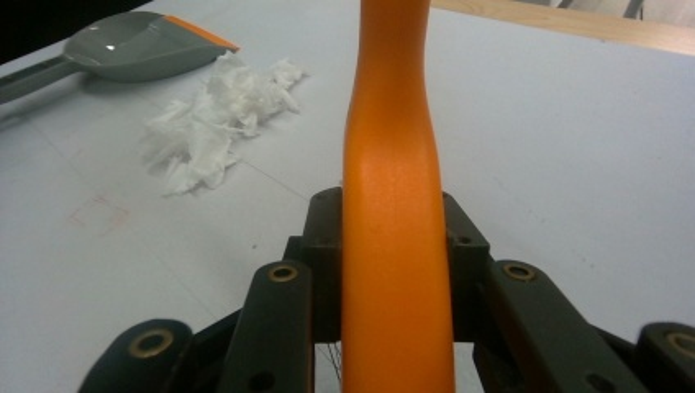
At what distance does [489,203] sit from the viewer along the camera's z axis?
0.227m

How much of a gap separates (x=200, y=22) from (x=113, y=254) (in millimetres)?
363

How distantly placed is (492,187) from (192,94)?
29.8cm

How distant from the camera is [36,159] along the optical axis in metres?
0.318

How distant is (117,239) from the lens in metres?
0.245

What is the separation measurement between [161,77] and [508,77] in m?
0.352

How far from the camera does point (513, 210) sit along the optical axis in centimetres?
22.1

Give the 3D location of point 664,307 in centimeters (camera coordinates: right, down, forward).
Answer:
(15.6, 5.4, 17.3)

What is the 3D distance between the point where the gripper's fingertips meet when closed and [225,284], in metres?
0.137

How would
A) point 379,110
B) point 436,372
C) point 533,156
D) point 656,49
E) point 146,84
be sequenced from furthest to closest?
1. point 146,84
2. point 656,49
3. point 533,156
4. point 379,110
5. point 436,372

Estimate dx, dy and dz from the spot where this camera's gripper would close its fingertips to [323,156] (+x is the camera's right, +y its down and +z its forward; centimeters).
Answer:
(-2.7, -3.7, 16.2)

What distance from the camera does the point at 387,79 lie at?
8.7 cm

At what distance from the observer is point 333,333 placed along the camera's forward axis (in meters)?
0.077

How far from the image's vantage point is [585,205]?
21.7cm

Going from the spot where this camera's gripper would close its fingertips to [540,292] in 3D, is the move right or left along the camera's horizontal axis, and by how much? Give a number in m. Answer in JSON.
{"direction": "right", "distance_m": 0.026}

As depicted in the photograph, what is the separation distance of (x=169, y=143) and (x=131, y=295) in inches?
4.69

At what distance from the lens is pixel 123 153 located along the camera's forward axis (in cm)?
30.9

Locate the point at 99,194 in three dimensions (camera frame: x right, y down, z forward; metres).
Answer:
(-0.195, -0.002, 0.278)

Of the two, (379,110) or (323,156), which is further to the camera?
(323,156)

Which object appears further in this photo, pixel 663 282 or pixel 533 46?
pixel 533 46

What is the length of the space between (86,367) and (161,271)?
6.1 centimetres

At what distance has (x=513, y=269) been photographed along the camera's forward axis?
0.072 m

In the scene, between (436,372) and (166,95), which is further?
(166,95)

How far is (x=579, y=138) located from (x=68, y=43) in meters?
0.542

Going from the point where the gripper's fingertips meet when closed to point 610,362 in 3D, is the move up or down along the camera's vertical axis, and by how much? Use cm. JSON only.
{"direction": "down", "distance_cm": 1.7}

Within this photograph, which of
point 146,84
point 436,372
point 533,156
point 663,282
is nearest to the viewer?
point 436,372

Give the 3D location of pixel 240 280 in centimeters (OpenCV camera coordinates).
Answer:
(-6.4, 5.1, 21.3)
